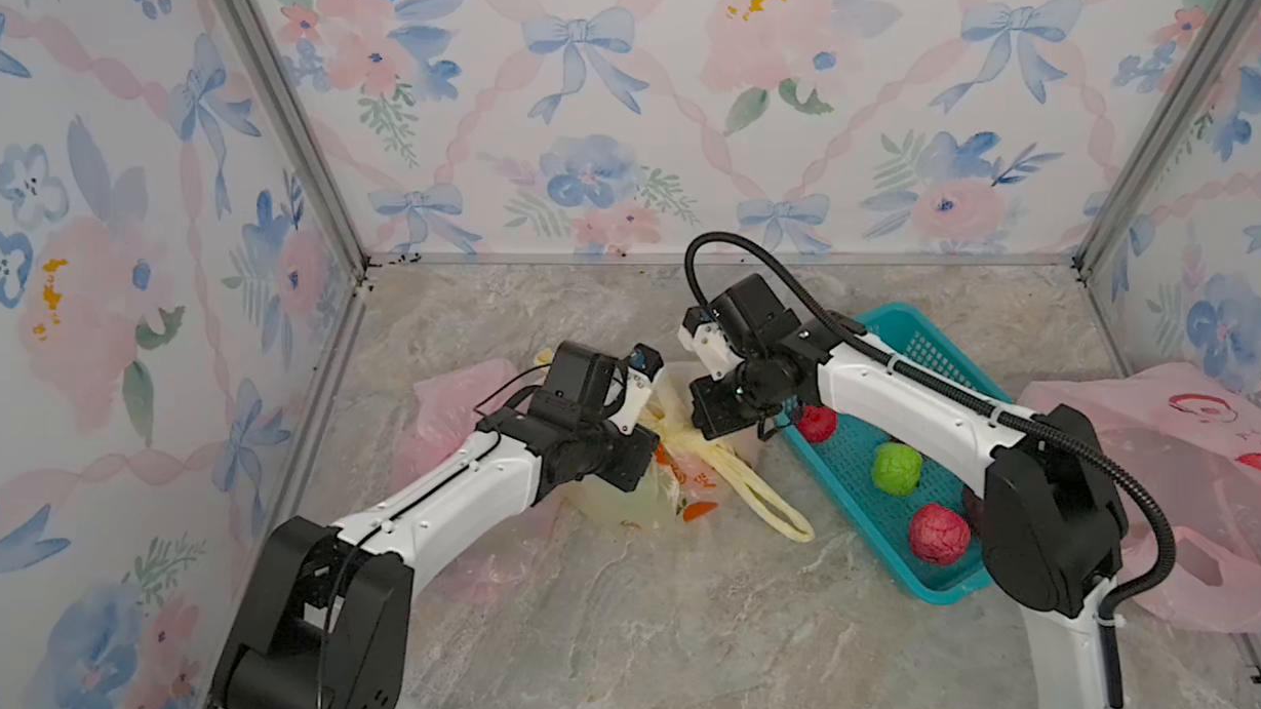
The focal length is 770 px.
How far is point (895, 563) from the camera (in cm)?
81.1
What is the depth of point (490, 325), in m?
1.156
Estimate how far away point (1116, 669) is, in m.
0.597
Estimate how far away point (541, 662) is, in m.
0.848
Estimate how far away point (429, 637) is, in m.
0.865
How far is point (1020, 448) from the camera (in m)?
0.552
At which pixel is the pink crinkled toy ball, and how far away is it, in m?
(939, 534), 0.876 m
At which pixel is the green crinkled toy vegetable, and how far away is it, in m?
(898, 469), 0.932 m
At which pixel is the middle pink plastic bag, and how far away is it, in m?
(442, 406), 0.856 m
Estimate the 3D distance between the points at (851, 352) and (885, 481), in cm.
33.6
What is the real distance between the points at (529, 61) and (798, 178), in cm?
42.7
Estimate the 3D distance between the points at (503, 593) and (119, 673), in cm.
37.0
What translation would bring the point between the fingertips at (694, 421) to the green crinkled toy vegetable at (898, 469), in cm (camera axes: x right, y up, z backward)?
24.8, -5.8, 0.1
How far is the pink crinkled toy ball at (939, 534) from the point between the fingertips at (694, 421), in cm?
31.0
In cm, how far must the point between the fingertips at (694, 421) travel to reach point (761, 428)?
13.0
